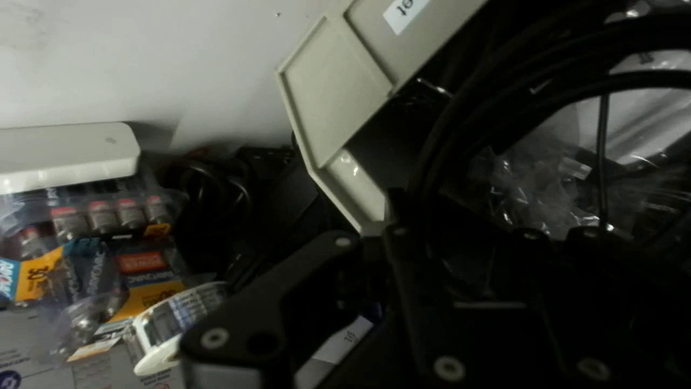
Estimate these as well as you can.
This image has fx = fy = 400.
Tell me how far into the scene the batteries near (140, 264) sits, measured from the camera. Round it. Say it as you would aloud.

twenty-two centimetres

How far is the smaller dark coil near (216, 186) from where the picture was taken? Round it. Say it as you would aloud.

twenty-six centimetres

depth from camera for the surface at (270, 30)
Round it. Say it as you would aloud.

twenty-two centimetres

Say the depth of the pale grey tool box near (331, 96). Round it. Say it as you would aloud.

eighteen centimetres

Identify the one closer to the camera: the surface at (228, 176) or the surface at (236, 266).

the surface at (228, 176)

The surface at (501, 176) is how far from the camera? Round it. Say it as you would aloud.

twenty-four centimetres

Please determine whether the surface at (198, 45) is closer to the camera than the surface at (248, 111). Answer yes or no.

yes

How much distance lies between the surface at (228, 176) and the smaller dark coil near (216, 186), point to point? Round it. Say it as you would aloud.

one centimetre

